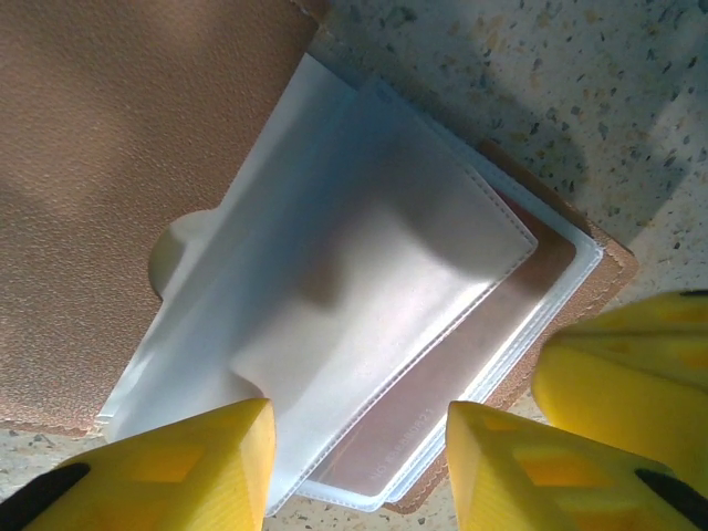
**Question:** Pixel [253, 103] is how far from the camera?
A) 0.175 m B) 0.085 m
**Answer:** B)

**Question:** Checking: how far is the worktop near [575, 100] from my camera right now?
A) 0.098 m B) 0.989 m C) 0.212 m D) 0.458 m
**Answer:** A)

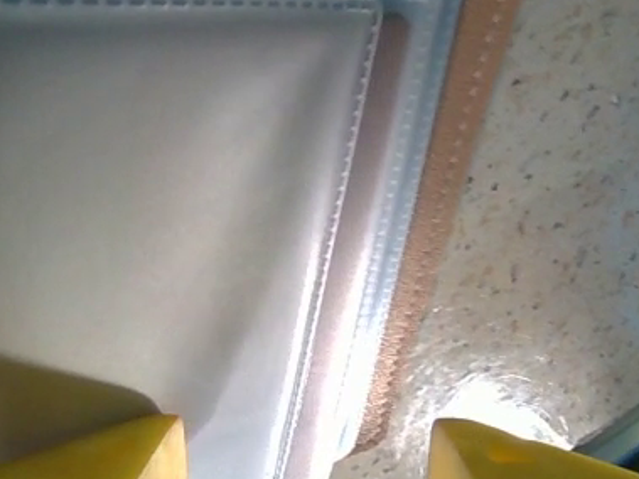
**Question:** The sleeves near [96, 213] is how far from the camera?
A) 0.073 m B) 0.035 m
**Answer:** A)

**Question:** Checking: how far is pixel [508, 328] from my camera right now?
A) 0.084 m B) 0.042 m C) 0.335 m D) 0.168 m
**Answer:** D)

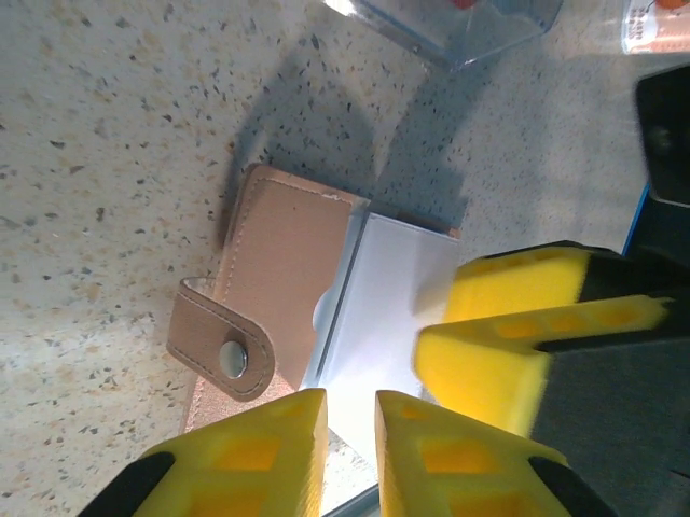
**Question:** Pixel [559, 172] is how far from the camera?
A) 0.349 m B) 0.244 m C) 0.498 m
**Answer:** A)

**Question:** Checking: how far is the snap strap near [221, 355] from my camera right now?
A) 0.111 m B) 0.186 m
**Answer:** A)

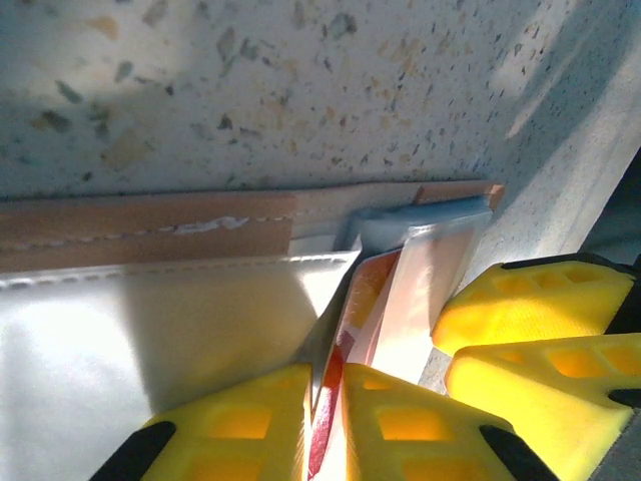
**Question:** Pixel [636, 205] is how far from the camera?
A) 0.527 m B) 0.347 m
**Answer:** A)

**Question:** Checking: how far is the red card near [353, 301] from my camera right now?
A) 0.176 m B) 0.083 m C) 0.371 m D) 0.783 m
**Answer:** B)

